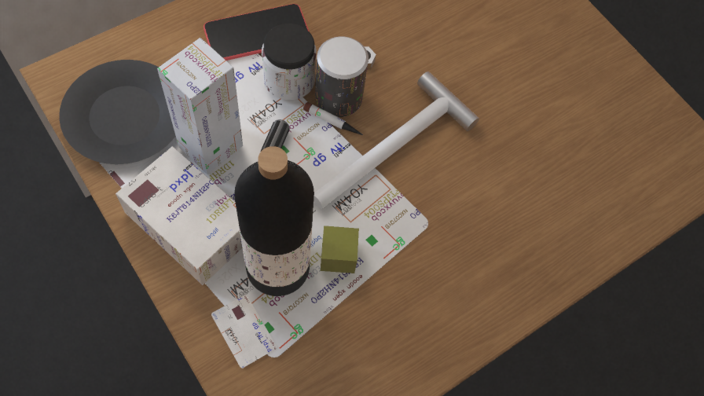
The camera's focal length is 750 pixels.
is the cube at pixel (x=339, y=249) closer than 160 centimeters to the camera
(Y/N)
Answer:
Y.
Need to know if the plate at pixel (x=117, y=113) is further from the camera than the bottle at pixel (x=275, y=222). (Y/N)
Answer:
Y.
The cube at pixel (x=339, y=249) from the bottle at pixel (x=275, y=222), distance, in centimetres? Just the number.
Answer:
21.4
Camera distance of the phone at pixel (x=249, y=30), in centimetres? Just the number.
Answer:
119.6
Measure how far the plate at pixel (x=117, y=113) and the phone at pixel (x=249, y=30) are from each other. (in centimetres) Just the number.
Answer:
24.7
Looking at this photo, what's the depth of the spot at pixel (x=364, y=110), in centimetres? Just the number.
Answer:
116.0
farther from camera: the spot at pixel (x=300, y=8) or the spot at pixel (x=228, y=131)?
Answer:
spot at pixel (x=300, y=8)
